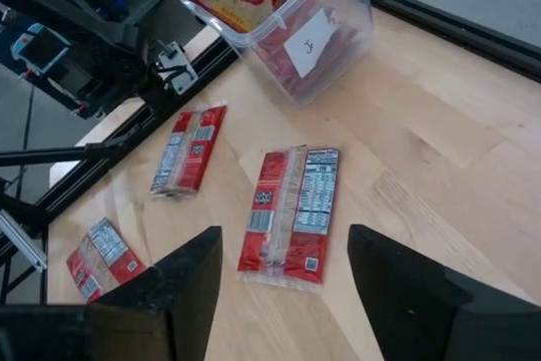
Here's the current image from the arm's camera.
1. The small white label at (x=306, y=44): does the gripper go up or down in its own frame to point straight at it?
Up
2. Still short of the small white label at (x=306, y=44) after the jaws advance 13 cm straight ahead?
Yep
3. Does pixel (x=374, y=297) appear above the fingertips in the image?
Nope
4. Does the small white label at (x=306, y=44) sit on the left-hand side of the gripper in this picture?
Nope
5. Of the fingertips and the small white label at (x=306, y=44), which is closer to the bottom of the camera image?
The fingertips
